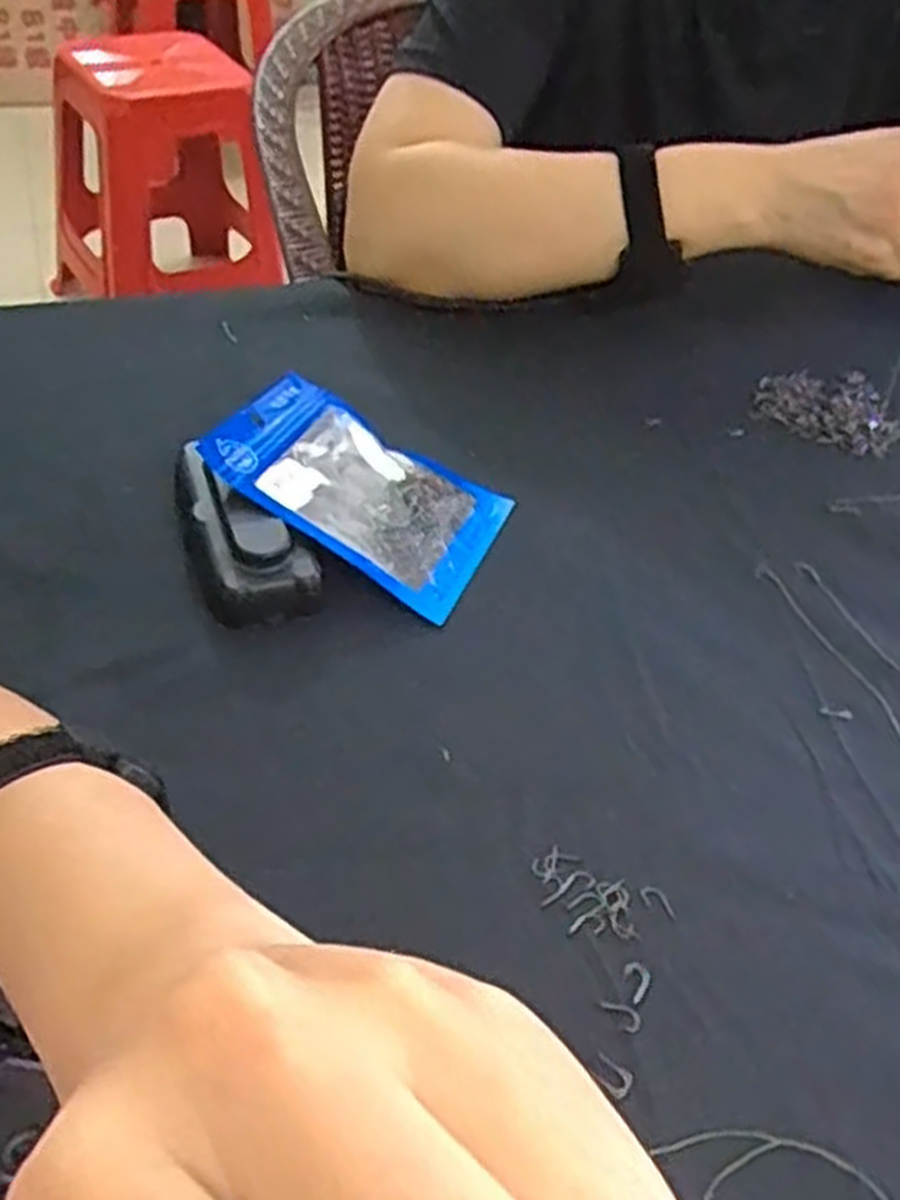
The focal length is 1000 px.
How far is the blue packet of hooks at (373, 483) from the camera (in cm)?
47.4
